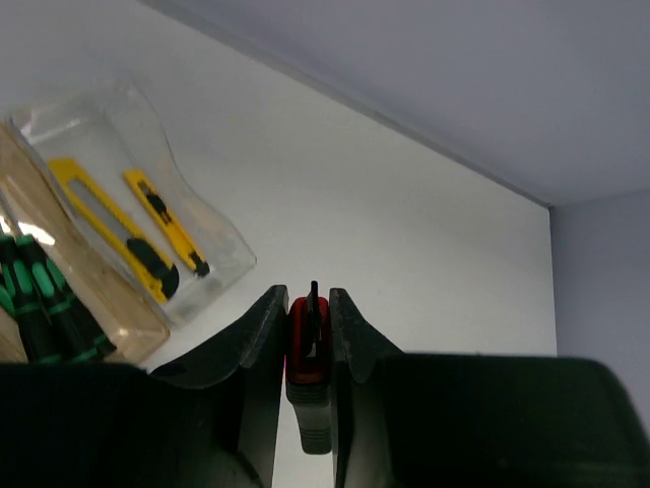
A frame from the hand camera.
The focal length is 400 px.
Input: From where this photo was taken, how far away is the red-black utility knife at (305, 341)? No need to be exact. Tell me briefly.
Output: About 12cm.
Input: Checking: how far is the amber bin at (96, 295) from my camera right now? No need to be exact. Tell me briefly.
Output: Maybe 29cm.
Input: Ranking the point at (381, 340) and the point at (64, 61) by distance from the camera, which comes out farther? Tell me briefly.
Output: The point at (64, 61), by depth.
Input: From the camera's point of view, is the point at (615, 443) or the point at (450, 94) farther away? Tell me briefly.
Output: The point at (450, 94) is deeper.
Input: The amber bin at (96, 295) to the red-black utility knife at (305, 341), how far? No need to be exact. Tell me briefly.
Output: Straight line: 23cm.
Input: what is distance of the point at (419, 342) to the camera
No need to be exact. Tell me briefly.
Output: Looks like 50cm.
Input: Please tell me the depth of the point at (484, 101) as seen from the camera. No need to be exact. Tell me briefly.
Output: 47cm.
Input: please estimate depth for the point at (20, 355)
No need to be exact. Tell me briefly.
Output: About 24cm from the camera.
